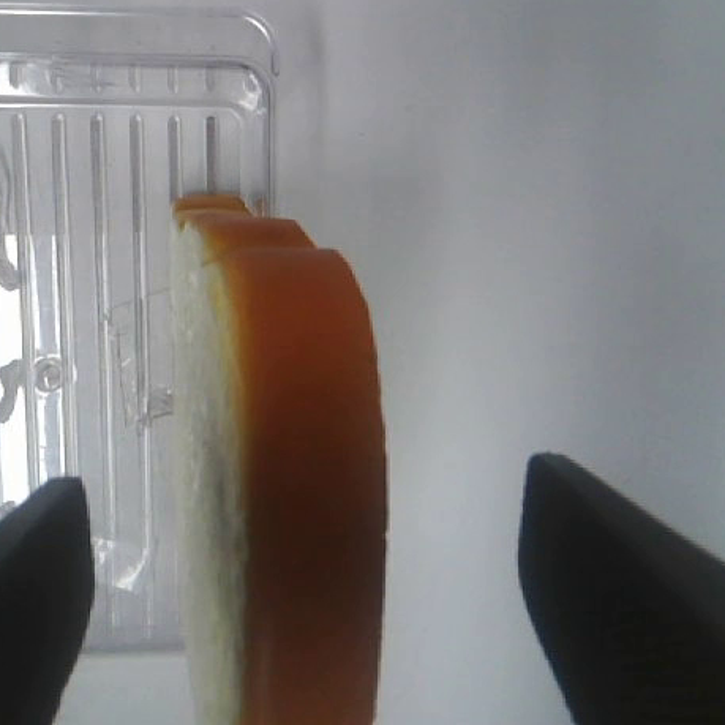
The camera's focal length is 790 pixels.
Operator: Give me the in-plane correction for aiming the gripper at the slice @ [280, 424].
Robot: Left by 2 mm, then up by 18 mm.
